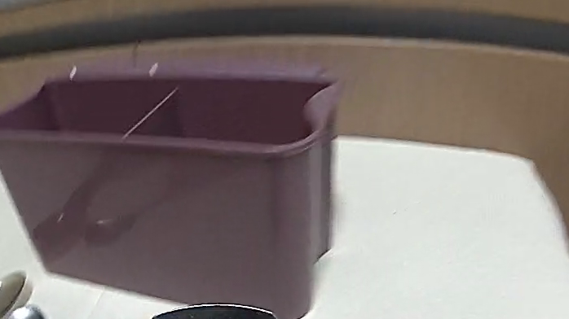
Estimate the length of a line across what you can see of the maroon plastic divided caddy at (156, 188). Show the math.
Actual size: about 13.1 cm
Edge pixels: (150, 295), (163, 66)
Apparent size = sqrt((163 - 150)^2 + (295 - 66)^2) = 229 px
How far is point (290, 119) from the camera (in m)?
0.261
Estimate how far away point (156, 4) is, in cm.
37.4
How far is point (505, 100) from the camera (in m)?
0.340
